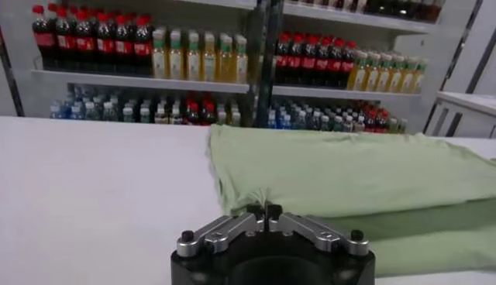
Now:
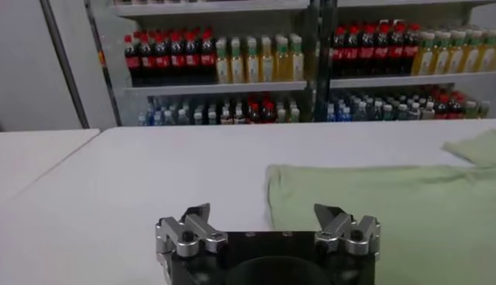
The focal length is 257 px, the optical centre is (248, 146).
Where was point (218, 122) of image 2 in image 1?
[151, 120]
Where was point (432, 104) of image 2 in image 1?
[362, 118]
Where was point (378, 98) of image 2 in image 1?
[317, 109]
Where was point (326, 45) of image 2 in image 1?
[271, 50]
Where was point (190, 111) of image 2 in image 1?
[118, 106]
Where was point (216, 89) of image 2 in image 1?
[151, 83]
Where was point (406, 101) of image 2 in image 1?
[341, 114]
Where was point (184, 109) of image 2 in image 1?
[111, 102]
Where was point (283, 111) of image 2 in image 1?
[224, 114]
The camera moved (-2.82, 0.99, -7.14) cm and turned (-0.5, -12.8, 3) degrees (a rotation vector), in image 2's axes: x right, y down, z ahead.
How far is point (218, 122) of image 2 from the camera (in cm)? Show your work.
Match in image 1: (151, 120)
Lens distortion: small
Corrected for the turn = (151, 120) rotated by (0.5, 12.8, -3) degrees = (211, 123)
Disparity in x = 211 − 218 = -7 px, too small to triangulate
Estimated depth ≈ 136.0 cm
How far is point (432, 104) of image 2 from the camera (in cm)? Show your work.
Match in image 1: (362, 118)
Lens distortion: small
Corrected for the turn = (362, 118) rotated by (0.5, 12.8, -3) degrees = (438, 103)
Disparity in x = 438 − 432 = 6 px, too small to triangulate
Estimated depth ≈ 129.6 cm
